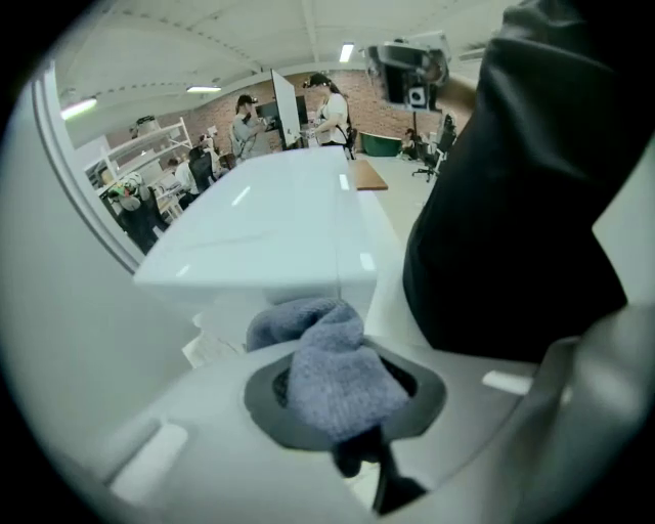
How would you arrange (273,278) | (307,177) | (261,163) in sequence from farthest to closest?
1. (261,163)
2. (307,177)
3. (273,278)

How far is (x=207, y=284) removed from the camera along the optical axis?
10.4 centimetres

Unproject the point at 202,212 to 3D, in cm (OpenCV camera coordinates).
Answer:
(-19.2, -7.1, 18.2)

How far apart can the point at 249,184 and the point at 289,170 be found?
0.252 feet

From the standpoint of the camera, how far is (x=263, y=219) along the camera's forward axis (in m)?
0.152

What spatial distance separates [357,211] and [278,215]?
0.082m

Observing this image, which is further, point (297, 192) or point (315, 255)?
point (297, 192)

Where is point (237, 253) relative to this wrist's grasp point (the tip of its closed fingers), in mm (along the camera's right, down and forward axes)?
(-90, -60, 10)

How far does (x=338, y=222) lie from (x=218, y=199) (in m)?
0.208

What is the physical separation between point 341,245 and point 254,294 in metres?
0.076

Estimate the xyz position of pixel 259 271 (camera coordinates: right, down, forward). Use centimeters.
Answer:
(-5.4, 0.8, 10.6)

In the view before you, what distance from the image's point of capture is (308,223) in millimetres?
142

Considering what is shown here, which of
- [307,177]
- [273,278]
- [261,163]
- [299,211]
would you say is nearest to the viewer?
[273,278]

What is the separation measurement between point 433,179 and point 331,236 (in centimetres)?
365.4

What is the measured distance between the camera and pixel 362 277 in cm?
10.2

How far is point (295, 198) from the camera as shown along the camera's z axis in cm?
17.9

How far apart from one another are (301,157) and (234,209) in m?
0.233

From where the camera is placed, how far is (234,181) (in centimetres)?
25.1

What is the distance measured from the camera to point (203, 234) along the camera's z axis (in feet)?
0.474

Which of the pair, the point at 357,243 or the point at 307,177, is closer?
the point at 357,243

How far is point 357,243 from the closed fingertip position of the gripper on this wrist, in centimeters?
6.9

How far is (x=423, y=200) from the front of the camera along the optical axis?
2.184 meters

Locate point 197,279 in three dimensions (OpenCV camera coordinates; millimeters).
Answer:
(-114, 16, 105)

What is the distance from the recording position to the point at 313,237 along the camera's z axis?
0.128 meters

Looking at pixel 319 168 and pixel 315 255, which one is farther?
pixel 319 168
